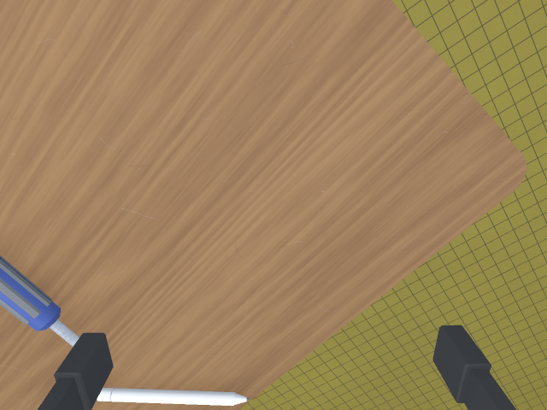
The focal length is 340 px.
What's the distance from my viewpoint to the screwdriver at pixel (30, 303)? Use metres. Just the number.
0.195
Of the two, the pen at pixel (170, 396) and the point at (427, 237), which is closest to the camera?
point at (427, 237)
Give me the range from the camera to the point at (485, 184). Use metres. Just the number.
0.182
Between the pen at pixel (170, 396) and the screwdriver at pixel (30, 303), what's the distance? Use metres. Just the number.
0.108
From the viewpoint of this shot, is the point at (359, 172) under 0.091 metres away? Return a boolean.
False
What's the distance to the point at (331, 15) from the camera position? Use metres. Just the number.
0.151
